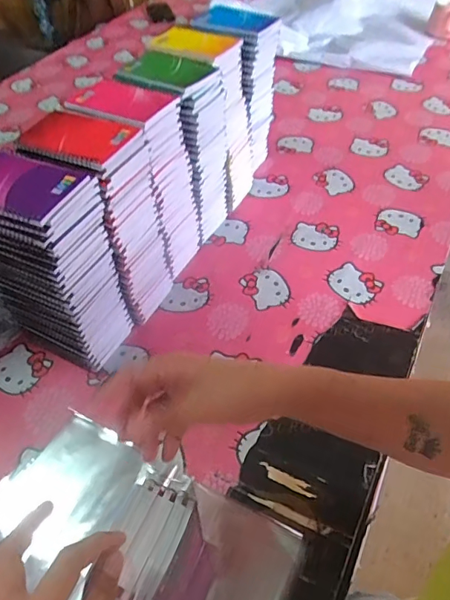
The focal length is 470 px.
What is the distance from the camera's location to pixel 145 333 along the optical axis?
702mm

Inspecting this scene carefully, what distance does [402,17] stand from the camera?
4.812 feet

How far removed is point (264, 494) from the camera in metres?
0.540

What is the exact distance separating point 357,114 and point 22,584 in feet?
3.660

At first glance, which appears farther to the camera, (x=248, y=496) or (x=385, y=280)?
(x=385, y=280)

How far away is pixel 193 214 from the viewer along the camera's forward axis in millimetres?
748

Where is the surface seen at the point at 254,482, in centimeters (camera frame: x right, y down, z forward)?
(3.4, 21.3, 54.9)

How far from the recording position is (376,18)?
1.484m

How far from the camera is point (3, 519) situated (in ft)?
1.760

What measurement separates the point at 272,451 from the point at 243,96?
1.896 ft

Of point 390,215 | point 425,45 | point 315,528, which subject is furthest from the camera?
point 425,45

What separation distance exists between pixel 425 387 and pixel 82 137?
464 millimetres

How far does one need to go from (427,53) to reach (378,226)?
0.858 m

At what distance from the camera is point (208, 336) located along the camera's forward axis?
2.270 ft

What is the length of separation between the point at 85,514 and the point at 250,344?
12.06 inches

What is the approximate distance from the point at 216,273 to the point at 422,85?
87.0cm

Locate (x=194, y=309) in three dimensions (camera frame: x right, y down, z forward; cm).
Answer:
(-4.8, 1.4, 72.8)

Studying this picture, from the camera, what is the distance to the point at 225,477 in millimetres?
553

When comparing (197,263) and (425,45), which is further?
(425,45)

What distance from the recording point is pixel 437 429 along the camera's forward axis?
0.379 m

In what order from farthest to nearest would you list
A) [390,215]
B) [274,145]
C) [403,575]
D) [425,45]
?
[425,45] > [403,575] > [274,145] > [390,215]

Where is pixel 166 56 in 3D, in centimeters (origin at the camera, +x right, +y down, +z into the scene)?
(-8.7, -36.4, 70.3)

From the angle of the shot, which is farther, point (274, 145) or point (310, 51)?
point (310, 51)
